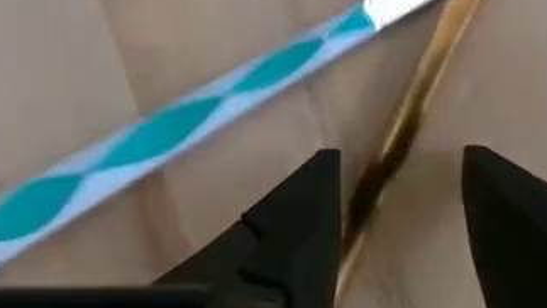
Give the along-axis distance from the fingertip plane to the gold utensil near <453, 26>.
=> 0.9cm
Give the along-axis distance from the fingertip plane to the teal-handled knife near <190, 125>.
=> 0.7cm
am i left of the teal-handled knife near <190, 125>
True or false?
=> false
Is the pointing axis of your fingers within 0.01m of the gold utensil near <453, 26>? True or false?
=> false
